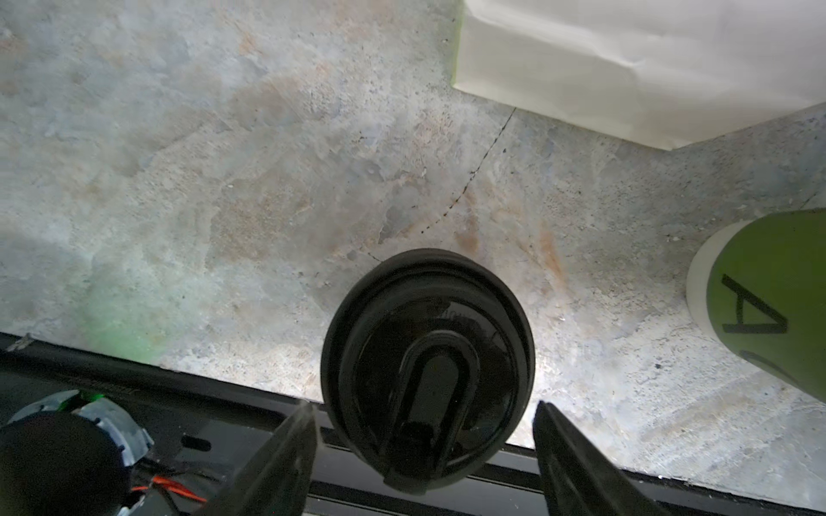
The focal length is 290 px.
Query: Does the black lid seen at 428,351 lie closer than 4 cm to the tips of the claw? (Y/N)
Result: Y
